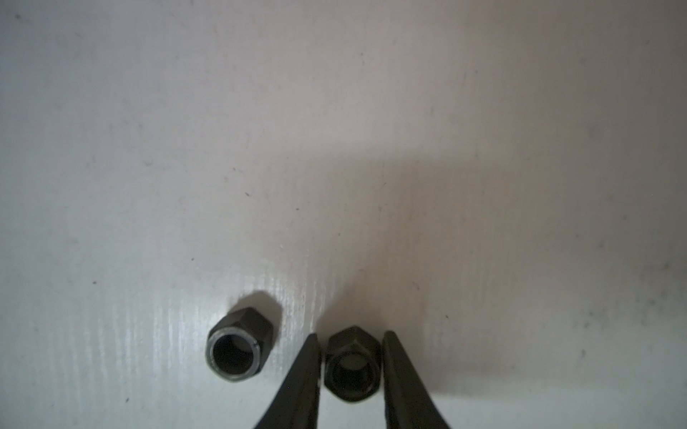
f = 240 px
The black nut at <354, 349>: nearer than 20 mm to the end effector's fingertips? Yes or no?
Yes.
